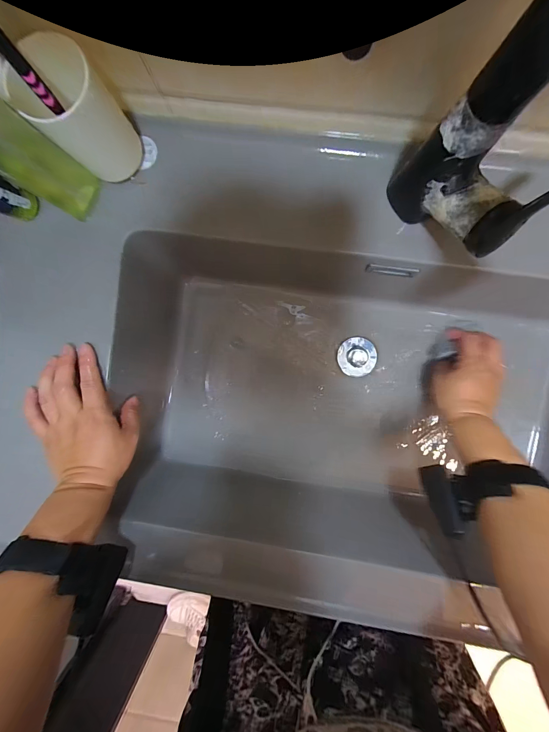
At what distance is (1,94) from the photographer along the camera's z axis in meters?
0.211

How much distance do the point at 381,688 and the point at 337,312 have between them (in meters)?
0.410

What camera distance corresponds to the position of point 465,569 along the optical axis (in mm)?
299

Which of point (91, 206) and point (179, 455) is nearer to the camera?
point (91, 206)

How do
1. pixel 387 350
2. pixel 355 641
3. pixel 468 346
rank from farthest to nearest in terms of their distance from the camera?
pixel 387 350 > pixel 468 346 > pixel 355 641

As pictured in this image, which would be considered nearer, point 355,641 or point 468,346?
point 355,641

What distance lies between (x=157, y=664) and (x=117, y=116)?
160.1 centimetres

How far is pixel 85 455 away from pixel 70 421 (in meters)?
0.039

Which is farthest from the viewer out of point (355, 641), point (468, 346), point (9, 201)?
point (468, 346)

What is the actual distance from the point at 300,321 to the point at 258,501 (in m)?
0.264

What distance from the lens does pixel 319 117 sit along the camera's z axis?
27.8cm

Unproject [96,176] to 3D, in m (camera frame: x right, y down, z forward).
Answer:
(-0.178, -0.189, 0.293)

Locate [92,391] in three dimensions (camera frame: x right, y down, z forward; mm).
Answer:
(-192, 27, 316)

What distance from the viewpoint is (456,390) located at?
37.2 cm

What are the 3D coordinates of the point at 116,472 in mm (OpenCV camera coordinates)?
(-170, 114, 324)

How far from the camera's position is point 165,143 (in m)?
0.300

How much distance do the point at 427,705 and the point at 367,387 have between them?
1.071 ft

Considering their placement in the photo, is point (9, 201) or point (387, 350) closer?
point (9, 201)

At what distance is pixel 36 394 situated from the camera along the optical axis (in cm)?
31.7

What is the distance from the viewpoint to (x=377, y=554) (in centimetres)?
40.1

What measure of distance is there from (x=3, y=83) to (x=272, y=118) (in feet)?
0.694

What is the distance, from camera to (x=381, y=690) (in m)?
0.287

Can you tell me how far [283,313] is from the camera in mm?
440
